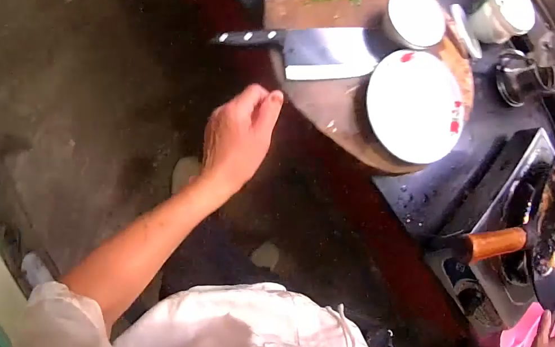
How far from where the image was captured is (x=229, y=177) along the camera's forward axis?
0.355 meters

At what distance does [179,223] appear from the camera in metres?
0.343

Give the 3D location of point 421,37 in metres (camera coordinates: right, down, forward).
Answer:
(0.229, -0.204, 0.479)

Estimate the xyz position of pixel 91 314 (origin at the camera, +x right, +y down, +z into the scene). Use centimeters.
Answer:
(-15.6, 12.9, 25.1)

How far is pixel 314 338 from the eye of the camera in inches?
14.27

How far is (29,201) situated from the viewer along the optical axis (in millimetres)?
1033

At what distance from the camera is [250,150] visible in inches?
14.22

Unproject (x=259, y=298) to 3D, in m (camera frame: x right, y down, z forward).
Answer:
(-0.020, 0.149, 0.391)

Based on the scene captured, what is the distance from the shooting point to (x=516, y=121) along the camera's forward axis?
2.100ft

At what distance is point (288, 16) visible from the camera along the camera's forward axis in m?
0.505

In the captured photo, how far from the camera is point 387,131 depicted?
0.499 metres

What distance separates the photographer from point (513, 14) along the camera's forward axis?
20.10 inches
